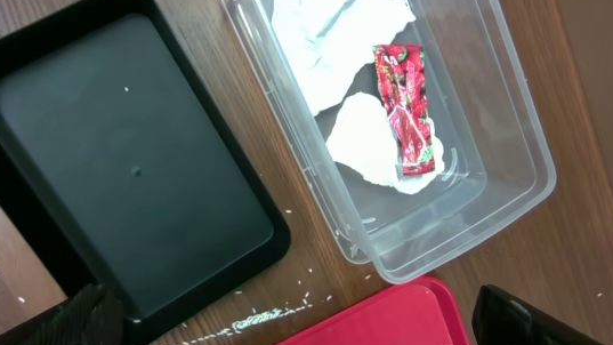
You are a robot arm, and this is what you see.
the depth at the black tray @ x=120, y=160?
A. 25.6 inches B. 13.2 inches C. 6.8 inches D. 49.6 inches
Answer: B. 13.2 inches
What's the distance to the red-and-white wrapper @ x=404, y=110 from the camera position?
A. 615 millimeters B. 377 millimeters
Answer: B. 377 millimeters
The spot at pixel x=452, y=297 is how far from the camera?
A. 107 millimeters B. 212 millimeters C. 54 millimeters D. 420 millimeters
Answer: D. 420 millimeters
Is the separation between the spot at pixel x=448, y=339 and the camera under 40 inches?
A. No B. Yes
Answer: B. Yes
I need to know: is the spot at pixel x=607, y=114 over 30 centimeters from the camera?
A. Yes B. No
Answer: A. Yes
